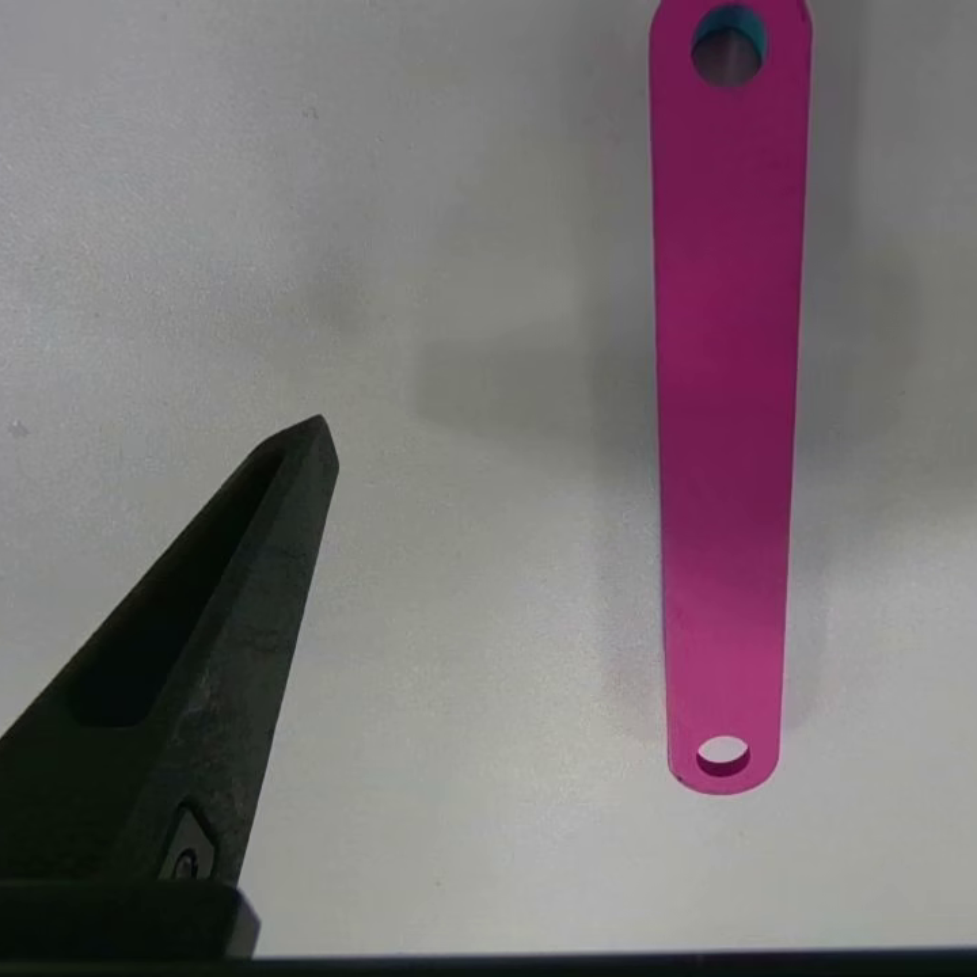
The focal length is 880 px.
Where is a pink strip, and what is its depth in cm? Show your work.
Position in the image: (729, 406)
Edge pixels: (657, 397), (795, 397)
Size in the image = 795 - 657 = 138 px
True size ~ 2.0 cm
Distance = focal length * true size / size in the image = 880 * 2.0 / 138 = 12.8 cm
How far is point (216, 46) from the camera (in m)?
0.117
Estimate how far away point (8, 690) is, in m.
0.163
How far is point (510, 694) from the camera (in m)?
0.163
